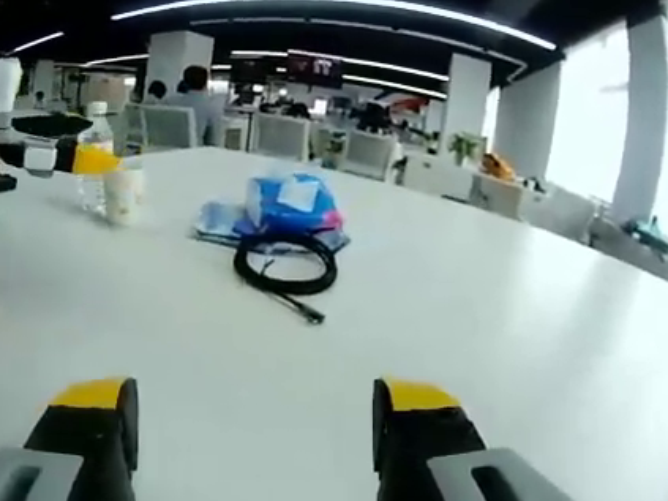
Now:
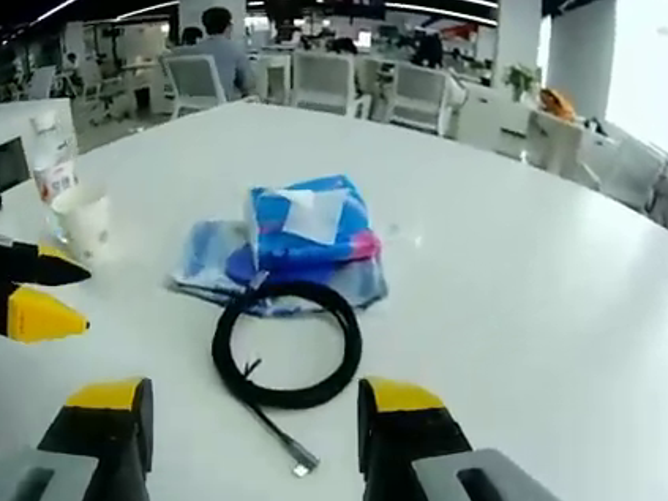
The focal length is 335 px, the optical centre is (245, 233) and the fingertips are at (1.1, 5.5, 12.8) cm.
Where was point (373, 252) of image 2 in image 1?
[337, 224]
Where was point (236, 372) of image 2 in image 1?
[252, 271]
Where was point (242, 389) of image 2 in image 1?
[257, 282]
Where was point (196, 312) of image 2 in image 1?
[214, 251]
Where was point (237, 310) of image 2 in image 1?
[247, 246]
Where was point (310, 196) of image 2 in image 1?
[294, 183]
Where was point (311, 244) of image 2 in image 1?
[296, 211]
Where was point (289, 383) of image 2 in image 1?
[292, 277]
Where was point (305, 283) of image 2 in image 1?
[294, 233]
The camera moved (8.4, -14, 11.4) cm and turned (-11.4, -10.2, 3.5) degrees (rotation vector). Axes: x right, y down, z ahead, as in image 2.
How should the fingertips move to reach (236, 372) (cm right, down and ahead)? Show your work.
Match in image 1: (252, 271)
Lens distortion: small
Without the rotation = (252, 271) rotated by (11.4, 10.2, -3.5) degrees = (313, 202)
Parallax in y = 202 − 372 = -170 px
Pixels from centre = 202 − 233 = -31 px
Depth = (focal length × move down − pixels from centre × move ahead) / parallax = (335 × (-14) − (-31) × 11.4) / (-170) = (-4690 − (-353.4)) / (-170) = -4336.6 / (-170) = 25.5 cm
Right of the camera ≈ -0.8 cm
Down from the camera ≈ 11.2 cm
Offset = (right, down, depth) − fingertips = (-0.8, 11.2, 25.5) − (1.1, 5.5, 12.8) = (-1.9, 5.7, 12.7) cm
Between the fingers? no
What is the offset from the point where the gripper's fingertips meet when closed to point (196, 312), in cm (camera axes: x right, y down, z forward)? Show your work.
Match in image 1: (214, 251)
Lens distortion: small
Without the rotation = (214, 251) rotated by (11.4, 10.2, -3.5) degrees = (273, 184)
Parallax in y = 184 − 312 = -128 px
Pixels from centre = 184 − 233 = -49 px
Depth = (focal length × move down − pixels from centre × move ahead) / parallax = (335 × (-14) − (-49) × 11.4) / (-128) = (-4690 − (-558.6)) / (-128) = -4131.4 / (-128) = 32.3 cm
Right of the camera ≈ -4.8 cm
Down from the camera ≈ 7.8 cm
Offset = (right, down, depth) − fingertips = (-4.8, 7.8, 32.3) − (1.1, 5.5, 12.8) = (-5.9, 2.3, 19.5) cm
Between the fingers? no
